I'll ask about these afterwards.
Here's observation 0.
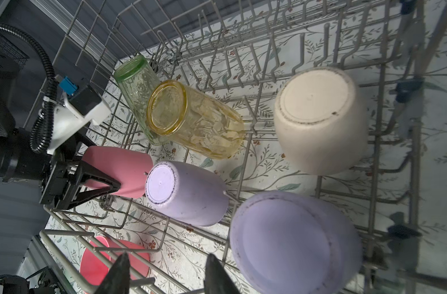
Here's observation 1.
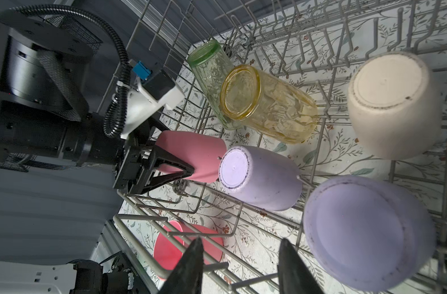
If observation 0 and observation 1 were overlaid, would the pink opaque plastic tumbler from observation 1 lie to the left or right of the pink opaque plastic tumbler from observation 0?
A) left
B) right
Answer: B) right
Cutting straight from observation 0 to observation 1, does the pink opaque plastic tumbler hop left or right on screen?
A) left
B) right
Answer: B) right
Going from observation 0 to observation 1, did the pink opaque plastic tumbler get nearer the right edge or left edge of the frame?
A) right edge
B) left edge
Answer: A) right edge
